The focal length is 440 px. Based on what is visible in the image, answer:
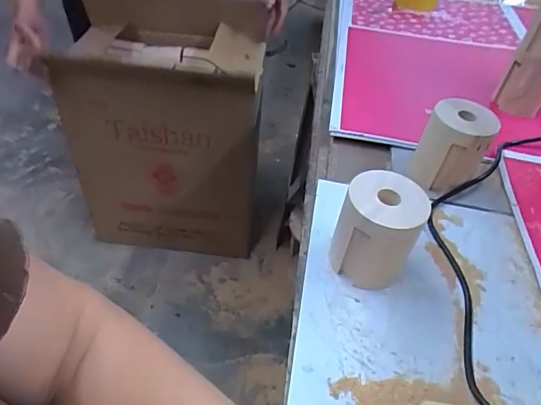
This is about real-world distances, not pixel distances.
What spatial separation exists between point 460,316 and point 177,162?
833 mm

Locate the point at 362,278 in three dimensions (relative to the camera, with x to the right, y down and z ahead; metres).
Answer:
(0.096, 0.080, 0.465)

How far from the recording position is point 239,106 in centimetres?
95.9

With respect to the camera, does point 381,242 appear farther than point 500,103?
No

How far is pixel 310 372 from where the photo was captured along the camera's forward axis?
40.2cm

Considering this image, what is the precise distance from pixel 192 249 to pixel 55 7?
0.83m

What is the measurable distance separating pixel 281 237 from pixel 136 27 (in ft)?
2.45

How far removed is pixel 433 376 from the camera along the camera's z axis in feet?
1.34

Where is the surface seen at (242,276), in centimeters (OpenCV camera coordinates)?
(-8.4, 21.7, 129.3)

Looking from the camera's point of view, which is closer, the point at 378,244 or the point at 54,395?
the point at 54,395

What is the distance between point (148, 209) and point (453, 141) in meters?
0.88

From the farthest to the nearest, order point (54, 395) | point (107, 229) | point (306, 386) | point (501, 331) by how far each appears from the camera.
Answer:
point (107, 229)
point (501, 331)
point (306, 386)
point (54, 395)

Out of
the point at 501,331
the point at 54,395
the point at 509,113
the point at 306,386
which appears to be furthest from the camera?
the point at 509,113

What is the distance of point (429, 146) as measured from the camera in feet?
1.92

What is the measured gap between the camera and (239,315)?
1231 mm

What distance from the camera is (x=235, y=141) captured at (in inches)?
42.22

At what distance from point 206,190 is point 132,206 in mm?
210

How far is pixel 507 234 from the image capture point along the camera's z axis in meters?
0.56

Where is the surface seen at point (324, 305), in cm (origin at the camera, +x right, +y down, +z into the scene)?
(5.5, 10.4, 44.8)

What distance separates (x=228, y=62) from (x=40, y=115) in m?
1.09

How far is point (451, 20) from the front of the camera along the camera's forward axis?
44.28 inches

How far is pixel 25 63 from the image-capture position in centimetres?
87.2

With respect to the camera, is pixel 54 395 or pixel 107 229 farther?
pixel 107 229
